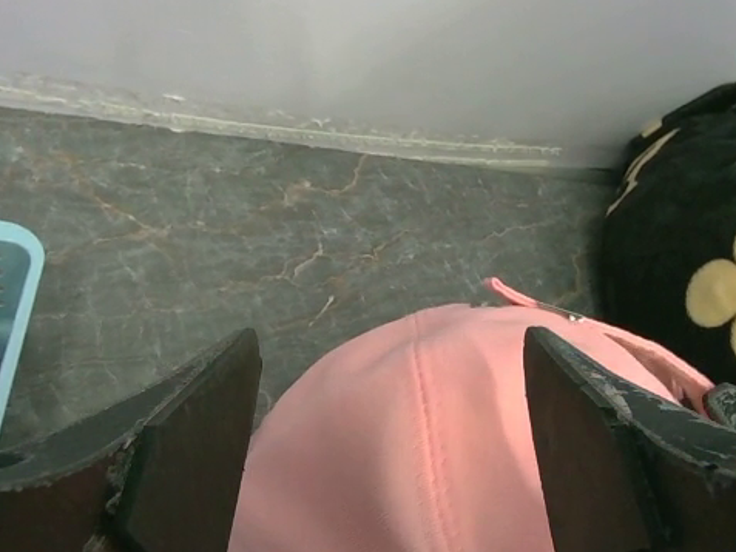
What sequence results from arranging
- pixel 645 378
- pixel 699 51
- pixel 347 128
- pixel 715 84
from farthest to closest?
pixel 715 84
pixel 699 51
pixel 347 128
pixel 645 378

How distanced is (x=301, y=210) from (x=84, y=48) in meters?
0.187

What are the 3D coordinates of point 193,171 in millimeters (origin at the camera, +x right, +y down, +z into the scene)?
(-132, -79, 461)

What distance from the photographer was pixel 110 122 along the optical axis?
0.452 metres

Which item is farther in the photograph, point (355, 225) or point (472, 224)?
point (472, 224)

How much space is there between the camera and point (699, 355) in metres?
0.439

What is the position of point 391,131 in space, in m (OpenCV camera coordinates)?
(0.022, -0.132, 0.549)

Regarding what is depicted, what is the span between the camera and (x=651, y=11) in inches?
19.44

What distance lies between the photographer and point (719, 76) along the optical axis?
61.0 cm

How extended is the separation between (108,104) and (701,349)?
473 mm

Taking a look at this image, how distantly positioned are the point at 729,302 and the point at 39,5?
50.1 cm

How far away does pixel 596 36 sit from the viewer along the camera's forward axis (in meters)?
0.505

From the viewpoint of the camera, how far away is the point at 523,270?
0.559 m

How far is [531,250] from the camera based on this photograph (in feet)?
1.899

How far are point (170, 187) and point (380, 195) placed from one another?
177 millimetres

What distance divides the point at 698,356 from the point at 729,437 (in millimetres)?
414

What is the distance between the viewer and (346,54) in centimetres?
45.7

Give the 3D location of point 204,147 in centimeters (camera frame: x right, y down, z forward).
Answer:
(-12.8, -10.1, 47.7)

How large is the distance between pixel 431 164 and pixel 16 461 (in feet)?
1.744

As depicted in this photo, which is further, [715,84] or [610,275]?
[715,84]

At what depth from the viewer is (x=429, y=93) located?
518mm

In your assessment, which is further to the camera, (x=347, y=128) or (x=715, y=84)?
(x=715, y=84)

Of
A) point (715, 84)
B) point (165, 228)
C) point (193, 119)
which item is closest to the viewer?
point (165, 228)
